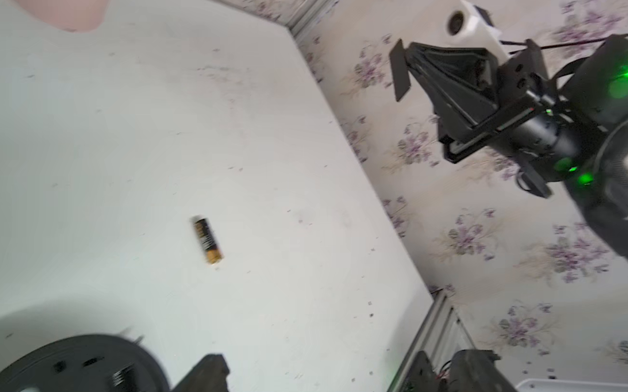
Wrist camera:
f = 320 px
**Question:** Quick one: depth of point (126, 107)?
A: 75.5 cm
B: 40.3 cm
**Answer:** B

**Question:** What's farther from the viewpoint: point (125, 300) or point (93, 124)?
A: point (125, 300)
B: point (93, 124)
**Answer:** B

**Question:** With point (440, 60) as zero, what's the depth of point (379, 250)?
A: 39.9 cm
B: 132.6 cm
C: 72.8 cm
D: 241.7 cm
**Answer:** A

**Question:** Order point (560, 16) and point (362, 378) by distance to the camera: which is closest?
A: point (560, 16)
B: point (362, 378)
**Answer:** B

